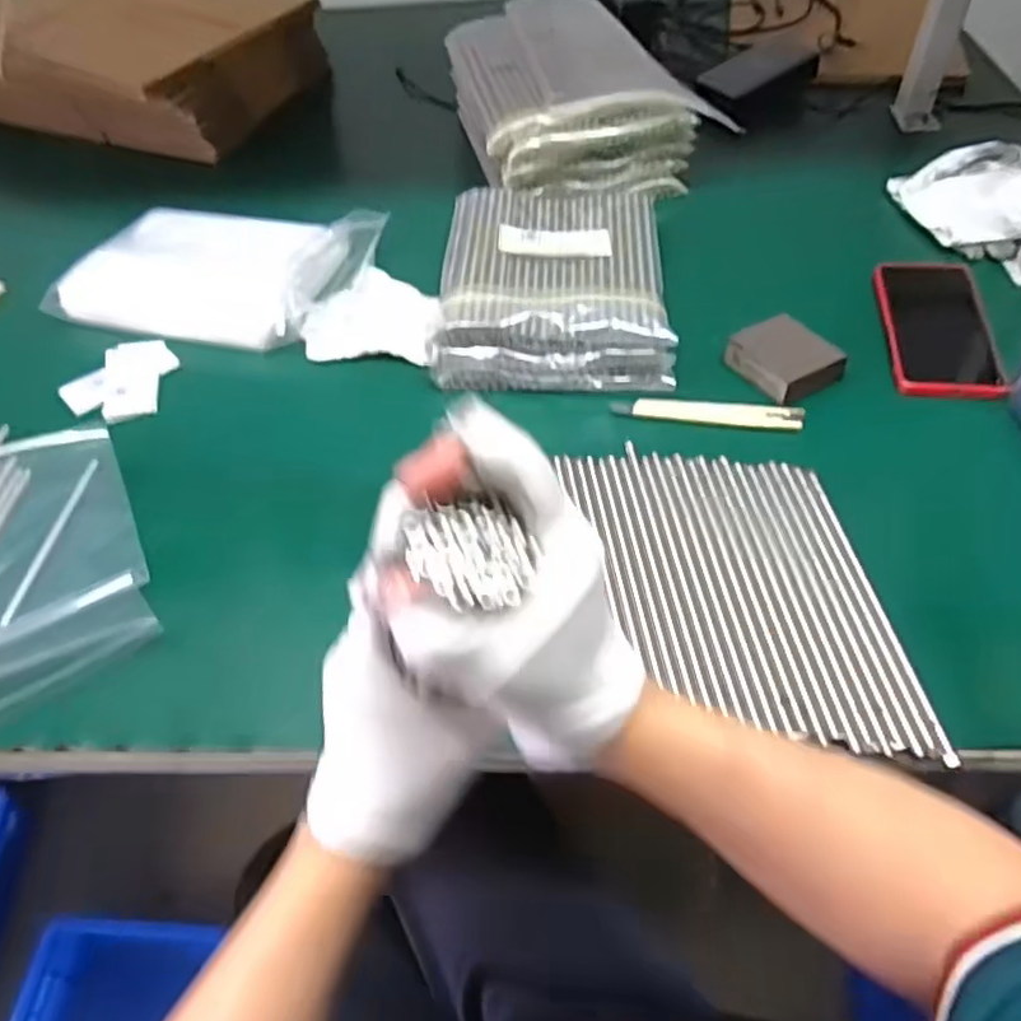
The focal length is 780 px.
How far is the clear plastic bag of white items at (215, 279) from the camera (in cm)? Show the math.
Edge pixels: (42, 307), (385, 215)
Real size ≈ 34.7 cm
Size in pixels = √((385 − 42)² + (307 − 215)²) = 355 px
Distance from the camera = focal length × real size / size in pixels = 780 × 34.7 / 355 = 76.2 cm
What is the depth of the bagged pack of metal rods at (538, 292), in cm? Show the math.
Edge pixels: (433, 338), (678, 338)
Real size ≈ 21.4 cm
Size in pixels = 678 − 433 = 245 px
Distance from the camera = focal length × real size / size in pixels = 780 × 21.4 / 245 = 68.1 cm
